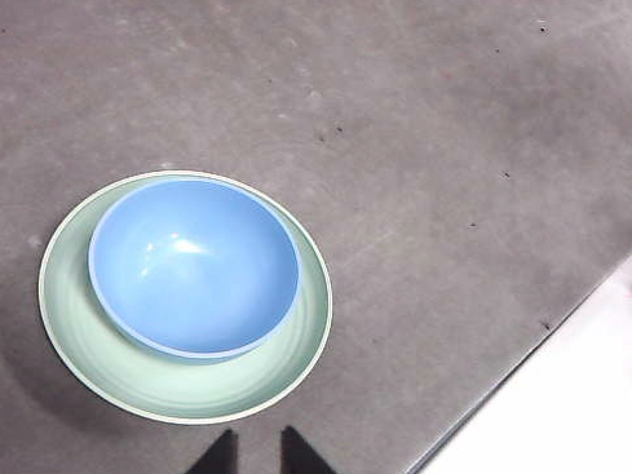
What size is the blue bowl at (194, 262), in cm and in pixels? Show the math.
Physical size: about 14.1 cm
Edge pixels: (89, 268), (299, 268)
Apparent size = 299 - 89 = 210 px
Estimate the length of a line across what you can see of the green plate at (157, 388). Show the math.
Physical size: about 20.4 cm
Edge pixels: (39, 297), (331, 297)
Apparent size = 331 - 39 = 292 px
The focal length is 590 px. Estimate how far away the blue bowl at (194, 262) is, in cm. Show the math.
Distance from the camera = focal length * physical size / apparent size = 590 * 14.1 / 210 = 39.6 cm
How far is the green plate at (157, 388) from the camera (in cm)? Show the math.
Distance from the camera = focal length * physical size / apparent size = 590 * 20.4 / 292 = 41.2 cm
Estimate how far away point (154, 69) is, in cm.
53.3
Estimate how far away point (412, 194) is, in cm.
52.2
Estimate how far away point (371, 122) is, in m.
0.556
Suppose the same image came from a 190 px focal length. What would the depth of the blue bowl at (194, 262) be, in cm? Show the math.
Distance from the camera = focal length * physical size / apparent size = 190 * 14.1 / 210 = 12.8 cm
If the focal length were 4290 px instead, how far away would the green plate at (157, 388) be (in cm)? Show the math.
Distance from the camera = focal length * physical size / apparent size = 4290 * 20.4 / 292 = 299.7 cm
